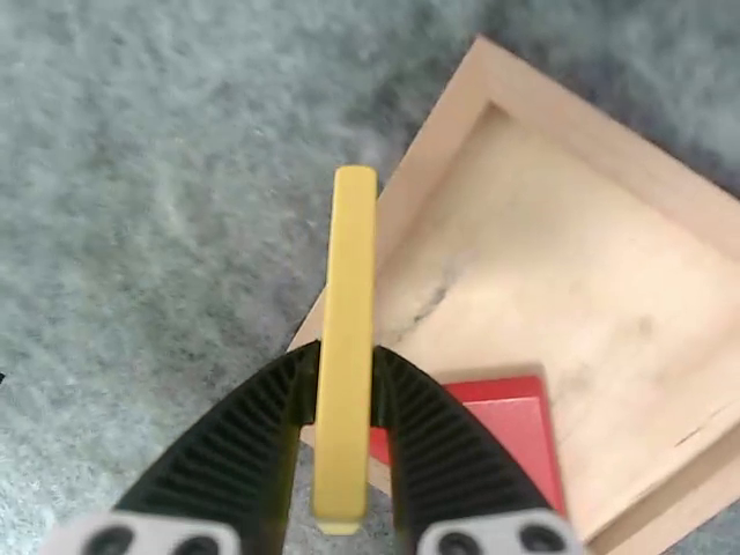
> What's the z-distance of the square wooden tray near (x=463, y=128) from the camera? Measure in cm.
12.3
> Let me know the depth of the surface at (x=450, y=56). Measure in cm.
12.5
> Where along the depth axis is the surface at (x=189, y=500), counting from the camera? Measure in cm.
8.2
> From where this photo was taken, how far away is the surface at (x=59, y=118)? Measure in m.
0.166
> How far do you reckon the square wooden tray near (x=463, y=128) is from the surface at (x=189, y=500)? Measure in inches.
3.7
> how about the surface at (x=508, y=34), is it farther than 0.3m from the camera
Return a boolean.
false
